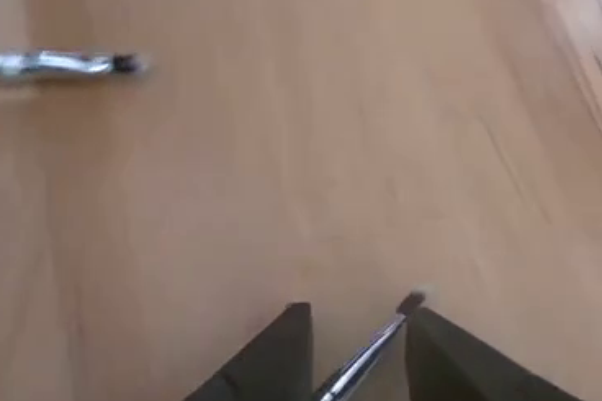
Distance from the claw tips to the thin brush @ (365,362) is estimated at 1.0 cm.
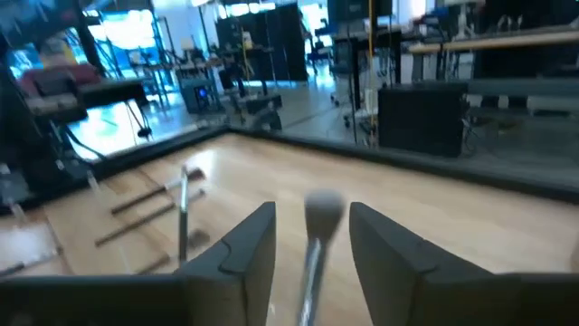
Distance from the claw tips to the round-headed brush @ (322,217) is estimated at 3.4 cm.
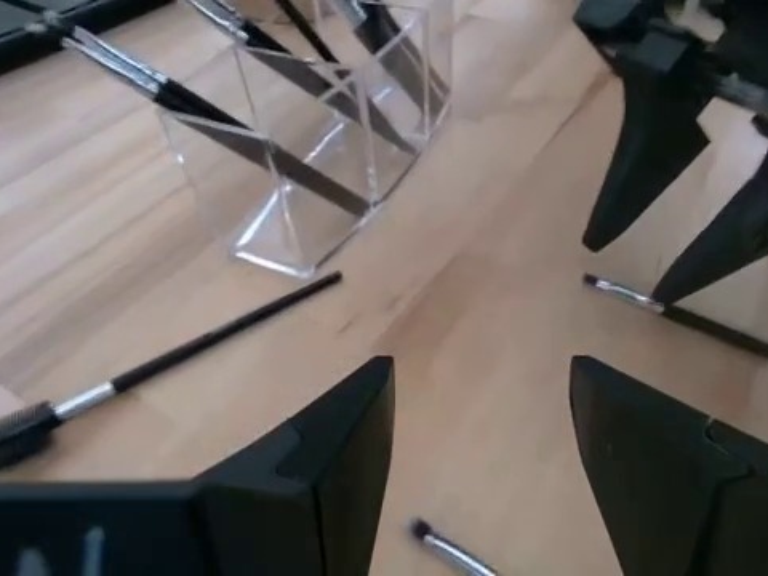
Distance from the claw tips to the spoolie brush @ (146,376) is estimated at 16.7 cm.
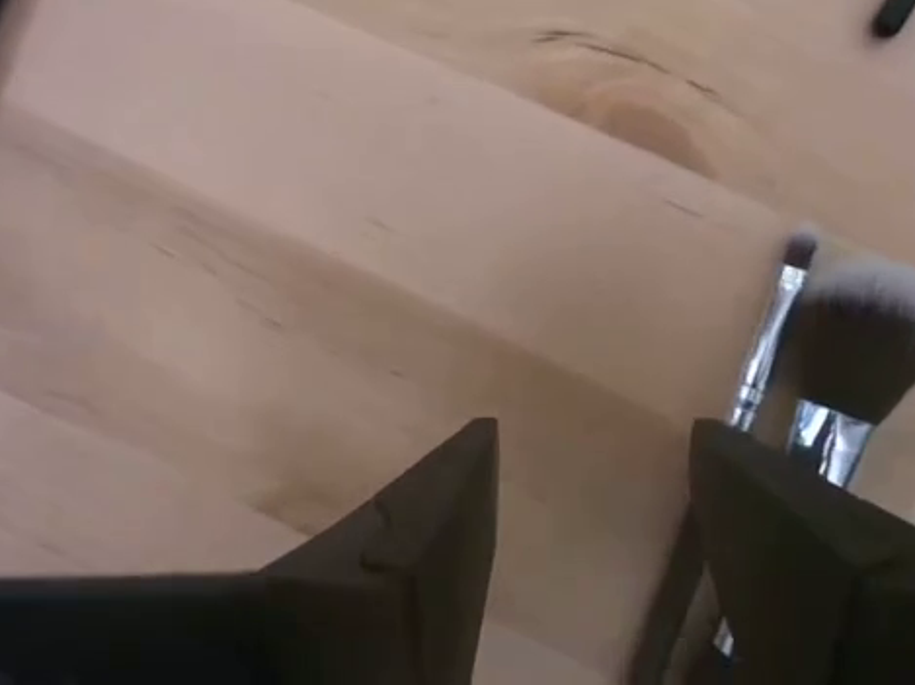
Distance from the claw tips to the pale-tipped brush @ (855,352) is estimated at 4.7 cm.
